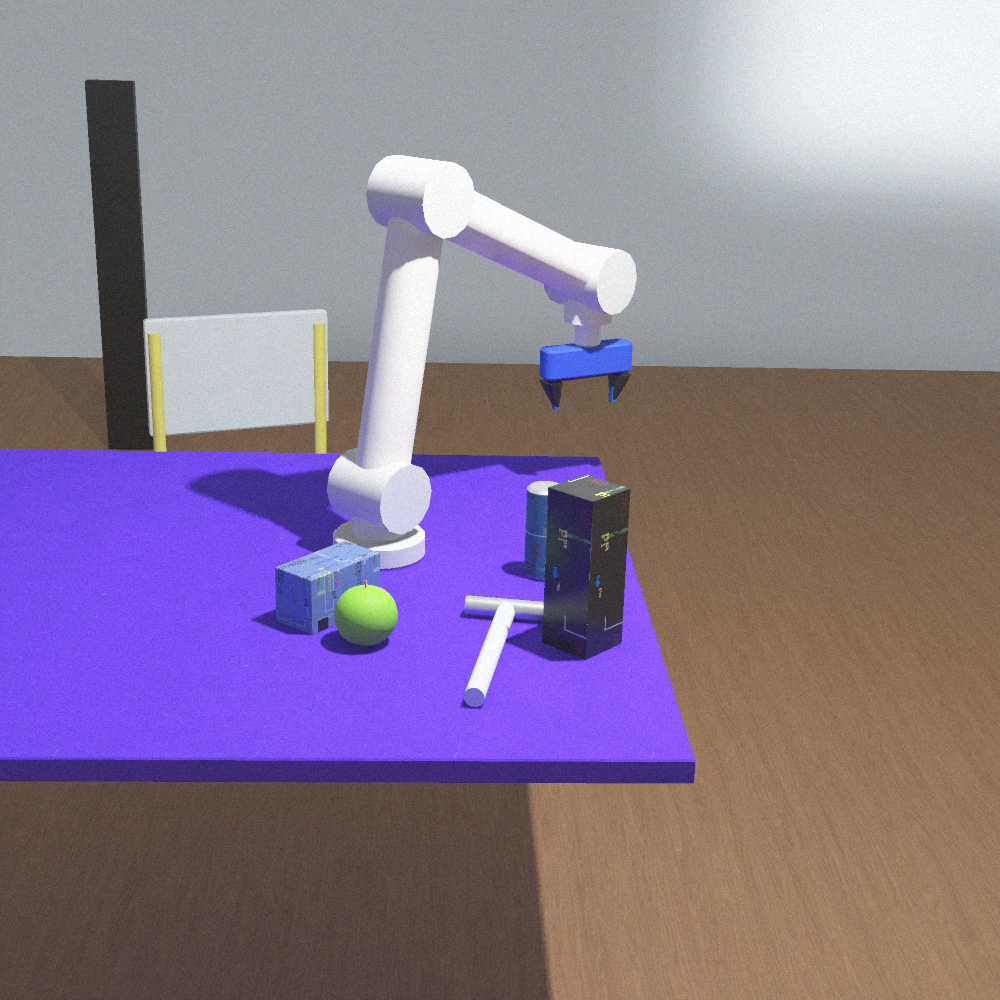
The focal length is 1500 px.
Input: If I'm looking through this camera, how far away is the box near (585, 565) (m)?
Output: From the viewpoint of this photo, the box near (585, 565) is 1.84 m away.
Input: Could you check which is nearer to the camera, pixel (639, 566) or pixel (543, 550)?
Output: Weighing pixel (639, 566) against pixel (543, 550) for camera distance, the nearer is pixel (543, 550).
Input: If I'm looking through this camera, how far away is pixel (421, 440) (m)?
Output: From the look of it, pixel (421, 440) is 5.40 m from the camera.
Input: Depth estimate for the hammer near (495, 637), please. Use m.
Output: In this image, the depth of the hammer near (495, 637) is roughly 1.88 m.
Input: i need the depth for pixel (901, 975)
Use m.
Output: The range from the camera to pixel (901, 975) is 2.58 m.
